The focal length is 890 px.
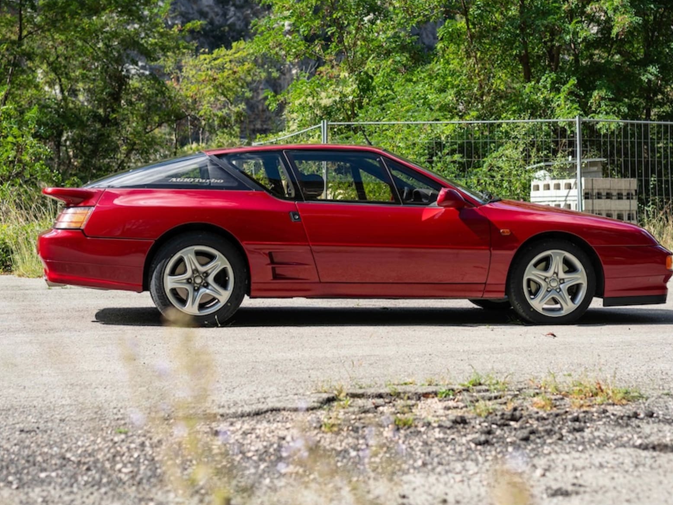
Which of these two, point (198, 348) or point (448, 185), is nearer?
point (198, 348)

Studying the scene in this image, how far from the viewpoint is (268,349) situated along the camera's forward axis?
18.1 feet

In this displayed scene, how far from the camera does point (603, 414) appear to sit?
12.2ft

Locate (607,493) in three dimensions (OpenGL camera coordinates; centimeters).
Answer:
(84, -75, -276)

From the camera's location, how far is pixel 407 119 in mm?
19806

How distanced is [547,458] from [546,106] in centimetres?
1985

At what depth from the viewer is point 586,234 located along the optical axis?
678 cm

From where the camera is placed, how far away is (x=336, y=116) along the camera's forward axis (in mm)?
23928

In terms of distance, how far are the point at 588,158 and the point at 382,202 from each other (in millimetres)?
8300

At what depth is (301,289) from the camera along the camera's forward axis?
260 inches

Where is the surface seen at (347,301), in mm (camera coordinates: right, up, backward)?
(108, -479, -8642)

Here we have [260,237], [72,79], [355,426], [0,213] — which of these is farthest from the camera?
[72,79]

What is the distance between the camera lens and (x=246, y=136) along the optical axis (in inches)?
2418

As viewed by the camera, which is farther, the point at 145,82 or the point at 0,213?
the point at 145,82

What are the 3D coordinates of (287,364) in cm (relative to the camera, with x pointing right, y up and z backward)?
(-27, -62, -496)

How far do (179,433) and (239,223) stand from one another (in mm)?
3235

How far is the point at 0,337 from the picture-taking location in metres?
6.05

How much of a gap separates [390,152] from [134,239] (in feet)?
6.92

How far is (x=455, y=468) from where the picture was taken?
301 cm

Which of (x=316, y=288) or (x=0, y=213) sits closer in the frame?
(x=316, y=288)

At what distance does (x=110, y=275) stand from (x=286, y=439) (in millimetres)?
3513

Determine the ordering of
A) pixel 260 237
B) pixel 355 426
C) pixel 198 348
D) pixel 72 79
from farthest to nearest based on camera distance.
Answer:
pixel 72 79, pixel 260 237, pixel 198 348, pixel 355 426

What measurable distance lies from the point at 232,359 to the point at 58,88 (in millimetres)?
26308
